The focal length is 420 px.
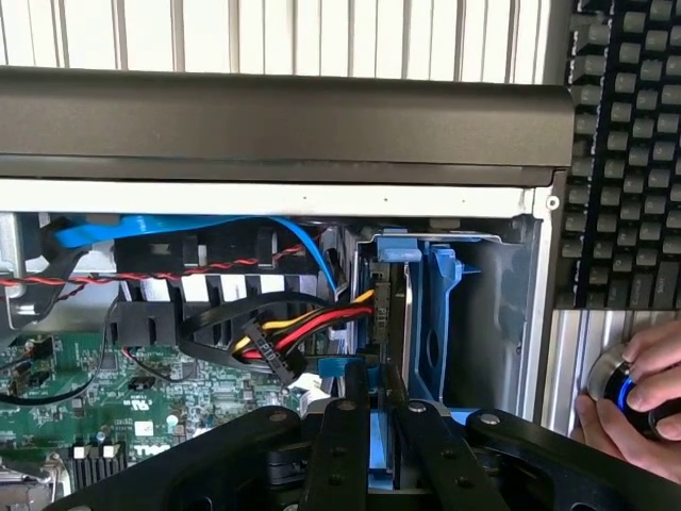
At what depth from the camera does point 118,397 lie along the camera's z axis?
1.029 ft

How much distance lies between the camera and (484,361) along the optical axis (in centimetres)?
21.0

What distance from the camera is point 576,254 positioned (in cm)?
30.1

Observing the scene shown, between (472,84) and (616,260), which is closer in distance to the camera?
(472,84)

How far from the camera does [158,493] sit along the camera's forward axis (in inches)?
2.87

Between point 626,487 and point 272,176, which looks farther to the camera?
point 272,176

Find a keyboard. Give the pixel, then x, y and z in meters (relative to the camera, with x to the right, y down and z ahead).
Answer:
(629, 148), at (0.205, -0.079, 0.294)

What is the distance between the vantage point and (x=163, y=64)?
302 millimetres

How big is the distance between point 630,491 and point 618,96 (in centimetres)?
29.9

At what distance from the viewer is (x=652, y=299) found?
12.46 inches

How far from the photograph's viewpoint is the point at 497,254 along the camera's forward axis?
0.645 feet

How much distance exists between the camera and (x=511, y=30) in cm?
31.2

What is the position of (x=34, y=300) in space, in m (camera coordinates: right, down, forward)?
(-0.117, 0.016, 0.159)

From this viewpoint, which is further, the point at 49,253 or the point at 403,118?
the point at 49,253

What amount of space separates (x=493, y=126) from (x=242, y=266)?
0.135 meters

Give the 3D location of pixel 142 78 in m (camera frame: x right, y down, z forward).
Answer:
(-0.067, -0.062, 0.141)

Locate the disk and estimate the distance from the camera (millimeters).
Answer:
(392,318), 176 millimeters

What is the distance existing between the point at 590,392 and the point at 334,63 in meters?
0.345

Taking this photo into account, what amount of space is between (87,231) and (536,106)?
17.2cm
